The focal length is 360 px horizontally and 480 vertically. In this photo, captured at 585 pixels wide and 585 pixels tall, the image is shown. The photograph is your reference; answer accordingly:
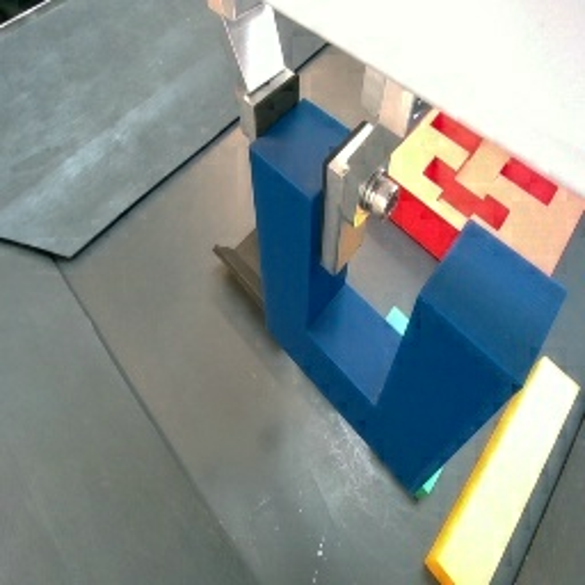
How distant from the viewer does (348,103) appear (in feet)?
1.94

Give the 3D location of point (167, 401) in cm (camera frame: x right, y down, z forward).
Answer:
(-13.1, 9.0, 39.3)

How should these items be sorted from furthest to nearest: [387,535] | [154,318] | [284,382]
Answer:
1. [154,318]
2. [284,382]
3. [387,535]

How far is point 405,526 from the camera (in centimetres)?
34.0

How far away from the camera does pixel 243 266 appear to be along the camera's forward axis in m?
0.44

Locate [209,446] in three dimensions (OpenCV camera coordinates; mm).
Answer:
(-81, 122, 373)

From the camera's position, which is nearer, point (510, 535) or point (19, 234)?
point (510, 535)

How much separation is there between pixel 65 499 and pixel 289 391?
0.22m

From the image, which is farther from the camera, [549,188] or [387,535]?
[549,188]

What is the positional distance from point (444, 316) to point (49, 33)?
56.5cm

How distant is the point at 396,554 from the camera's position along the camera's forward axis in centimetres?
33.1

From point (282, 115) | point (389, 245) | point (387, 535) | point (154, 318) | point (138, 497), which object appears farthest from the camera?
point (389, 245)

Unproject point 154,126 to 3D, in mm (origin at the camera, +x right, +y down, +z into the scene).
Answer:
(-190, -179, 512)

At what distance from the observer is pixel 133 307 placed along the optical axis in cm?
44.1

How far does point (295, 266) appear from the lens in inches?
5.75

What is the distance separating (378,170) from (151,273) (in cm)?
40.3

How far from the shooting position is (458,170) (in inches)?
17.97

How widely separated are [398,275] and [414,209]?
6.5cm

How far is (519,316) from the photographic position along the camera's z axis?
0.314 ft

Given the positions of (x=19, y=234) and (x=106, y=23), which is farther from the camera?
(x=106, y=23)

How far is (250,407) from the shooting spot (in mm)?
389

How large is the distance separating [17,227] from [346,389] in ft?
1.52

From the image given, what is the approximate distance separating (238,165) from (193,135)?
0.258ft
